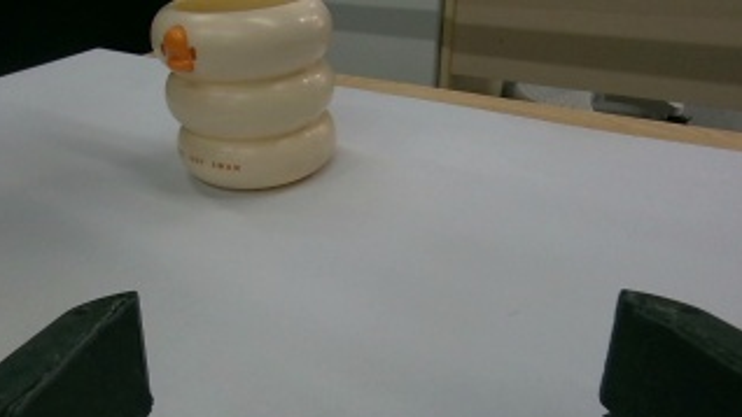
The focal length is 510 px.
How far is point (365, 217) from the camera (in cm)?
28.3
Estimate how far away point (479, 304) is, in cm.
22.1
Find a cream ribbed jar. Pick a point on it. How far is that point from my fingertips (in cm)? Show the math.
Where the fingertips would meet: pixel (370, 308), depth ≈ 11.2 cm
Cream ribbed jar: pixel (239, 50), depth ≈ 25.8 cm
Forward = object depth - fingertip depth = 25.8 - 11.2 = 14.6 cm
Right of the fingertips ≈ -5.5 cm
Down from the fingertips ≈ -12.4 cm
Total distance = sqrt(forward^2 + right^2 + down^2) = sqrt(14.6^2 + (-5.5)^2 + (-12.4)^2) = 19.9 cm
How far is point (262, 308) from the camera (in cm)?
22.6
